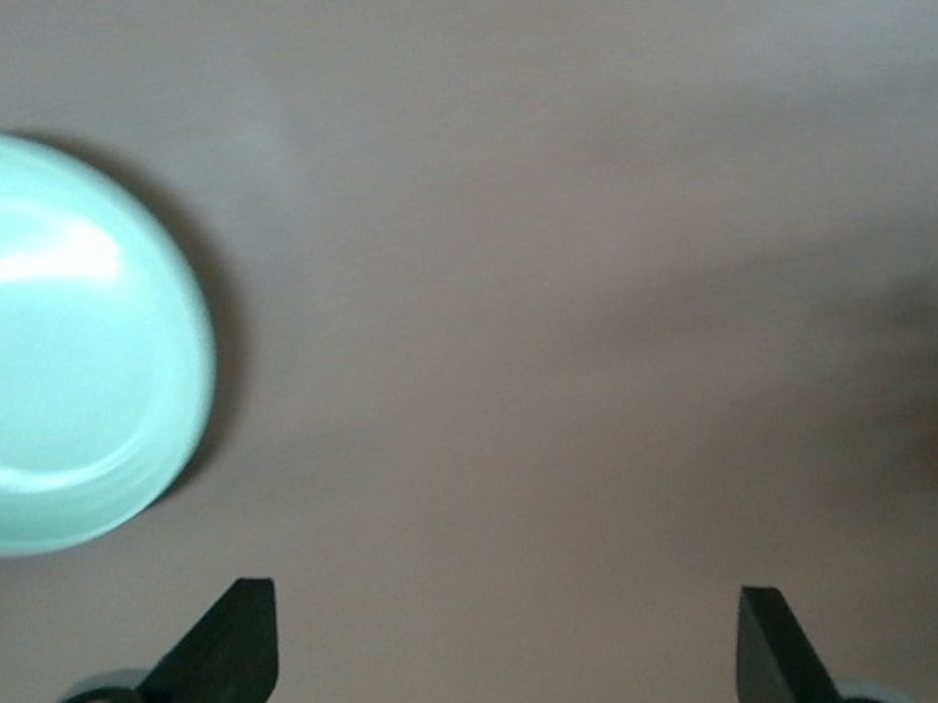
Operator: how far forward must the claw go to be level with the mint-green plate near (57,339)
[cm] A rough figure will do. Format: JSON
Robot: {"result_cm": 22}
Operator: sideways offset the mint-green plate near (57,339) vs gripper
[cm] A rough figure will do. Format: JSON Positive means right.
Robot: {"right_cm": -23}
